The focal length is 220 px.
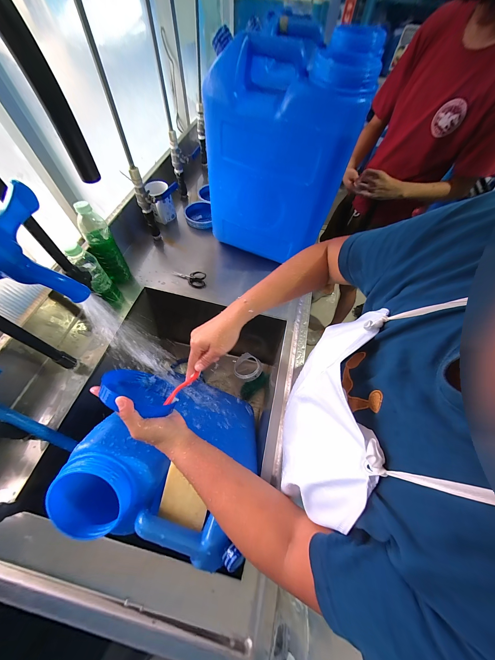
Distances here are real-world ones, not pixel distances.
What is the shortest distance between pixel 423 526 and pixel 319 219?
588 millimetres

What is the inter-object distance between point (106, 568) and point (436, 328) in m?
0.581

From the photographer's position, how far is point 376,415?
0.674 ft

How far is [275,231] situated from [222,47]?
0.344 m

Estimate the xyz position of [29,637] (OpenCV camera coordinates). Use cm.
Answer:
(-43.0, 60.9, 43.3)

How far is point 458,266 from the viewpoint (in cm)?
19.6

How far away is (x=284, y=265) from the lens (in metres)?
0.394

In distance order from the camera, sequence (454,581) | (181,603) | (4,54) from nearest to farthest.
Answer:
1. (454,581)
2. (181,603)
3. (4,54)

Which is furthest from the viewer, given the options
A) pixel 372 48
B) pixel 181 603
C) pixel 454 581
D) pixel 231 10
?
pixel 231 10

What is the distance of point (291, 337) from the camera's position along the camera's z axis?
0.582 meters

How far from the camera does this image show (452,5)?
0.580m

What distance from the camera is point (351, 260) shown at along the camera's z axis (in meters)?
0.332

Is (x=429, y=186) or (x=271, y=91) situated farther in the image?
(x=429, y=186)

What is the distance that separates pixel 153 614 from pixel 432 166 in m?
1.341

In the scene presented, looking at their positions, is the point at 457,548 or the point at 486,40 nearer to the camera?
the point at 457,548

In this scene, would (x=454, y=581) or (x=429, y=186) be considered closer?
(x=454, y=581)

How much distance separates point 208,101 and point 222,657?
94.5 centimetres

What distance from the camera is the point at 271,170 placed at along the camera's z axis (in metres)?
0.480

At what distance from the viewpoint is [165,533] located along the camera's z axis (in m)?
0.320

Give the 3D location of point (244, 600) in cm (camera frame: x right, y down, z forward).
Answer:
(-0.5, 43.2, 35.0)

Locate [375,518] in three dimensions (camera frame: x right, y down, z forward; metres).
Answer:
(0.102, 0.150, 0.175)

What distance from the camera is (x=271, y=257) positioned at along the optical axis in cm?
66.7

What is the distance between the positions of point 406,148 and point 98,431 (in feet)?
3.963
